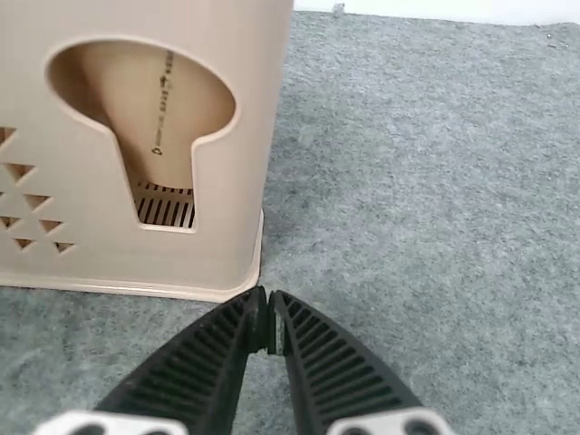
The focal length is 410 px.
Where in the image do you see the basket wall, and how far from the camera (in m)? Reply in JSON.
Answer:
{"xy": [137, 136], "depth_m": 0.122}

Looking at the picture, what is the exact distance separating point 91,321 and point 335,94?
0.20 meters

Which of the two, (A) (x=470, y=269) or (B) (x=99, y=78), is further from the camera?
(A) (x=470, y=269)

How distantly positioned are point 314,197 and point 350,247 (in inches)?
1.37

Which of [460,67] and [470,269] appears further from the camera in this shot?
[460,67]

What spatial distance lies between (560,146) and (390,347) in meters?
0.19

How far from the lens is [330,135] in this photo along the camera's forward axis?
0.25m

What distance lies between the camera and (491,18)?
1.145ft

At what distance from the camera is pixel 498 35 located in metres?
0.34

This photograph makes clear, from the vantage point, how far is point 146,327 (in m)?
0.17

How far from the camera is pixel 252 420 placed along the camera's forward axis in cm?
15.7

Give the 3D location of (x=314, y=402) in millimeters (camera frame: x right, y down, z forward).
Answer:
(6, 38, 84)

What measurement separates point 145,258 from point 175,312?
3.0 centimetres

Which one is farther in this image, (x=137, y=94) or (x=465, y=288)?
(x=465, y=288)

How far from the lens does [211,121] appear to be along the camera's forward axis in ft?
0.38

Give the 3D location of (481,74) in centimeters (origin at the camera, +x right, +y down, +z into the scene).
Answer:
(14.4, -10.3, 30.5)

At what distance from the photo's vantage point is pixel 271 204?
217 mm

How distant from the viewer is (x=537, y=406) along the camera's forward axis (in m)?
0.17
